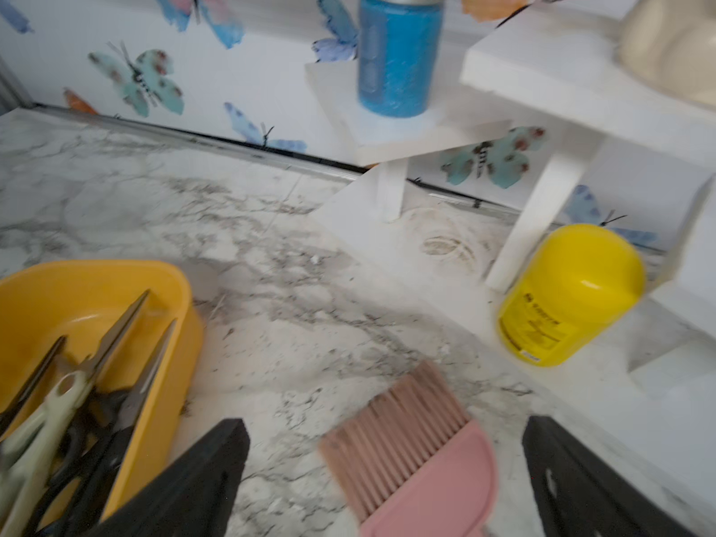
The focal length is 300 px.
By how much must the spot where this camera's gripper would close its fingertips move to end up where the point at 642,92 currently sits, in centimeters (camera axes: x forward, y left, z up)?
(3.6, -12.5, 12.6)

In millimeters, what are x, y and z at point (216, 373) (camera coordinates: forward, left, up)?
(283, 127, -89)

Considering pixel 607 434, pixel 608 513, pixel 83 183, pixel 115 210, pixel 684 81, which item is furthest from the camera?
pixel 83 183

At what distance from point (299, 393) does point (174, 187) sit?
0.33 m

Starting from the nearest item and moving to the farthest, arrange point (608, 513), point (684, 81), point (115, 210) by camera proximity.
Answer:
1. point (608, 513)
2. point (684, 81)
3. point (115, 210)

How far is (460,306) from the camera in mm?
314

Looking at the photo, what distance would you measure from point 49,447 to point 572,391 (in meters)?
0.41

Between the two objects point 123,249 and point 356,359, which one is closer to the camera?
point 356,359

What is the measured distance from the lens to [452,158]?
441mm

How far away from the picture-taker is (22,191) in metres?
0.41

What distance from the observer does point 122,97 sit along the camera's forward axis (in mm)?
545

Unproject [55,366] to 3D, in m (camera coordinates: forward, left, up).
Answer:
(0.281, 0.265, -0.080)

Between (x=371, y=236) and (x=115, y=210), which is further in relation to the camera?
(x=115, y=210)

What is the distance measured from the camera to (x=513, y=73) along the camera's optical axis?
14.4cm

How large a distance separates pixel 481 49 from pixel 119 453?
0.34m

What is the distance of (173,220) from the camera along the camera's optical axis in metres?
0.39

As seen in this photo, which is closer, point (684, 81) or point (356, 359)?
point (684, 81)

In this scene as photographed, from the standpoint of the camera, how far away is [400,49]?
215 mm

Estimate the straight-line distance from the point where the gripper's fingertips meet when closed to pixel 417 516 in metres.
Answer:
0.18

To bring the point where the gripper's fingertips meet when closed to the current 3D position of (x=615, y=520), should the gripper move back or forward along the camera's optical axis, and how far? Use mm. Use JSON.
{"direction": "back", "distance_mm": 37}

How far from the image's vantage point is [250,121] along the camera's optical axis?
51.7 centimetres

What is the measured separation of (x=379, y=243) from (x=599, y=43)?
0.25m

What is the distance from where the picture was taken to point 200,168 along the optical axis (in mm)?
459

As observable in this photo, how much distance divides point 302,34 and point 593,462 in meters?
0.48

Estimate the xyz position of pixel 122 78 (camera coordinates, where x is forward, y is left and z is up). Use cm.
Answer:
(52.5, 39.2, 29.7)

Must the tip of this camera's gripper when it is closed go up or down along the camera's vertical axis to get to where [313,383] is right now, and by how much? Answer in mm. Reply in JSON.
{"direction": "down", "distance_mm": 48}

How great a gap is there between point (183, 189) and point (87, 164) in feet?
0.50
